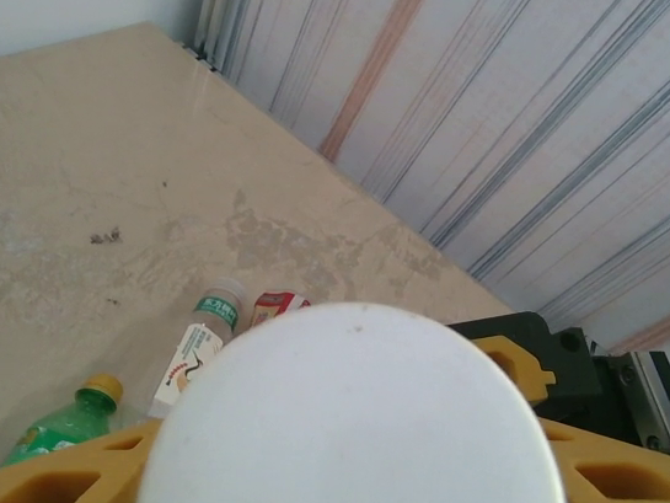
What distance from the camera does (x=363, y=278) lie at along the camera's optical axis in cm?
58.4

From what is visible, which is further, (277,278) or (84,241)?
(277,278)

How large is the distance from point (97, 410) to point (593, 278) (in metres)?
0.612

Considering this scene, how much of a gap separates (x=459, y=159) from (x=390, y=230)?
137 mm

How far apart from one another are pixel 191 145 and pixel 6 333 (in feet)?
1.003

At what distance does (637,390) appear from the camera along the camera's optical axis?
13.3 centimetres

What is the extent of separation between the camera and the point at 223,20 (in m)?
0.740

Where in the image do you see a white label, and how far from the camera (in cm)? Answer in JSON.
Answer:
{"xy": [199, 347], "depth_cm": 38.0}

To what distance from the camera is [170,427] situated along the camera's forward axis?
0.059 metres

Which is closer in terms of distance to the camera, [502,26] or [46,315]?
[46,315]

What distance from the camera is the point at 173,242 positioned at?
50.3cm

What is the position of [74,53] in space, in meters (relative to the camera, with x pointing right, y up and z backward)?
(-0.335, 0.255, -0.611)

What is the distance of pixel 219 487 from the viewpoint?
0.173ft

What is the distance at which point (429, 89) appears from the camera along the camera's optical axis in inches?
25.01

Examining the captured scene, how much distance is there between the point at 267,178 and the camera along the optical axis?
0.619 m

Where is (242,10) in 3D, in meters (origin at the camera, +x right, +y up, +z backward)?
(-0.137, 0.359, -0.714)

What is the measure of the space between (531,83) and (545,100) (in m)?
0.026

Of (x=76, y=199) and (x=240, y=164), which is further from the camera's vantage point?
(x=240, y=164)
